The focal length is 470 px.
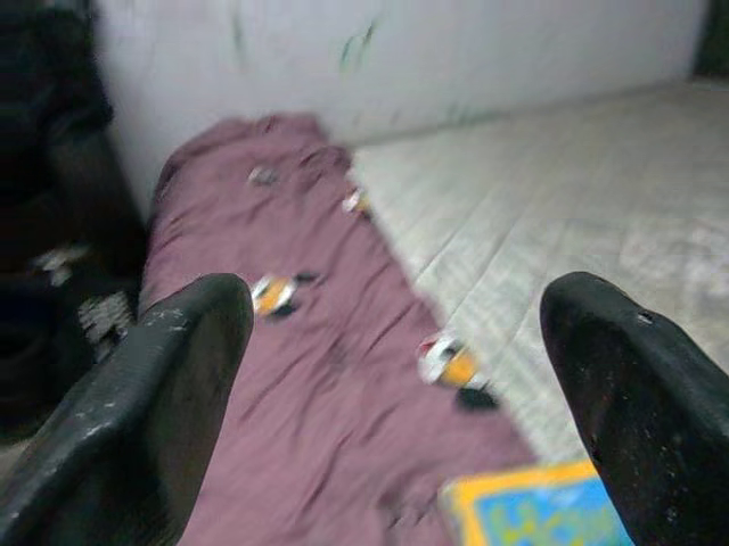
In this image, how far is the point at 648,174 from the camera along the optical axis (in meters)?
0.973

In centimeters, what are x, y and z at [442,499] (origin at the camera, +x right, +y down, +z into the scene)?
(6.1, 19.0, 38.7)

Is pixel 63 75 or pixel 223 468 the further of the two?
pixel 63 75

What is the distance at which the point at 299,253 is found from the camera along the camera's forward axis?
823 mm

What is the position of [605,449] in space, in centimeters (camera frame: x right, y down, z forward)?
(4.0, 3.0, 7.8)

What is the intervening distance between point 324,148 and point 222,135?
0.256 meters

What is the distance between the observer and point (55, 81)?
853mm

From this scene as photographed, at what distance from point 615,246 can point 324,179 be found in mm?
610

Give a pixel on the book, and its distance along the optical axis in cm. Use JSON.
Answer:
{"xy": [541, 513], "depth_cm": 38.1}

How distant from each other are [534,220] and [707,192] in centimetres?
33.7

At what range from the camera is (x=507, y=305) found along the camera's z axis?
0.668 metres

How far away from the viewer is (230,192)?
1.008 m

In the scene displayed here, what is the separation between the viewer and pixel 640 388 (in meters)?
0.067

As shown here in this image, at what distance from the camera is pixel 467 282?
725mm

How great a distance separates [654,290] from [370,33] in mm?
956

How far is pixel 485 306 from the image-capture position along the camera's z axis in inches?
26.42

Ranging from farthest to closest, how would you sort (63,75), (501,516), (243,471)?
(63,75), (243,471), (501,516)

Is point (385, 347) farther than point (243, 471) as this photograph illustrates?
Yes
